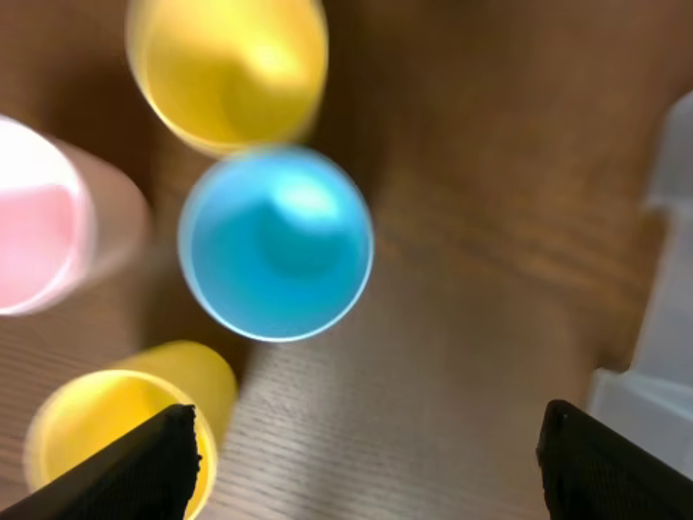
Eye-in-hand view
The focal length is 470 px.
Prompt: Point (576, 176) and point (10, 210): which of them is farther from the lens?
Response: The farther one is point (576, 176).

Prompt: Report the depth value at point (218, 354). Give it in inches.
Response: Its depth is about 10.9 inches.

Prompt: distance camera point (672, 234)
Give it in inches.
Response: It's roughly 10.6 inches from the lens.

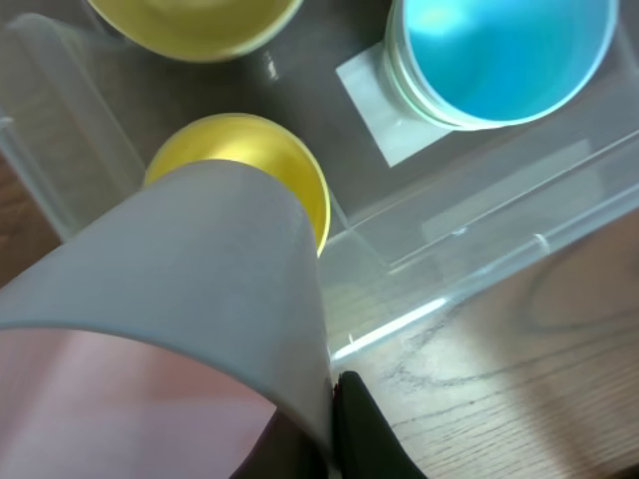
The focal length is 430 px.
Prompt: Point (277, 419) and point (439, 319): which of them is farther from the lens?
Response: The farther one is point (439, 319).

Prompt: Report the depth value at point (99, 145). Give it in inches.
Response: Its depth is about 7.7 inches.

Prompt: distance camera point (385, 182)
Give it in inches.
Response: It's roughly 11.3 inches from the lens.

